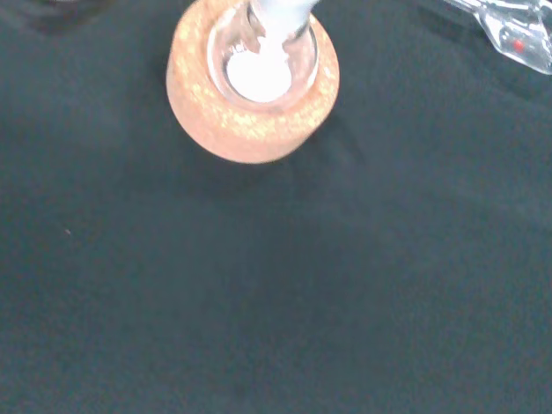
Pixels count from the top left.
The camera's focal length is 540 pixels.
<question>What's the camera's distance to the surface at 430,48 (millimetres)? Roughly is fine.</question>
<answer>315 mm</answer>
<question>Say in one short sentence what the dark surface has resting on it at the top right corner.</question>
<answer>A clear, shiny object with a small red mark is resting on the dark surface at the top right.</answer>
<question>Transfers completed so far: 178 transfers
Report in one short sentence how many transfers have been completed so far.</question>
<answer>So far, 178 transfers have been completed.</answer>
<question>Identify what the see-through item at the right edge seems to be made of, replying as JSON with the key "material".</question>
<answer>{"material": "glass"}</answer>
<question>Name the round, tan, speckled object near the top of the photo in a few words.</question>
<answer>a cork ring</answer>
